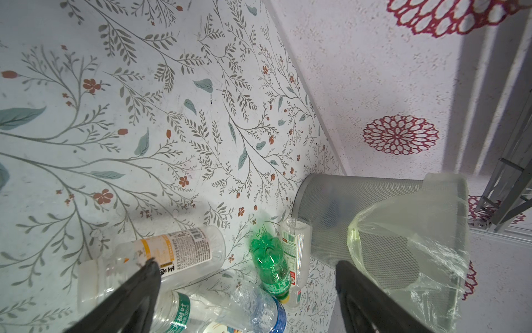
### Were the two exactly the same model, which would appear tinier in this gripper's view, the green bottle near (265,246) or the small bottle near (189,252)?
The green bottle

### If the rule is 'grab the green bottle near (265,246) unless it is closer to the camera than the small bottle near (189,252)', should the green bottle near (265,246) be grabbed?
Yes

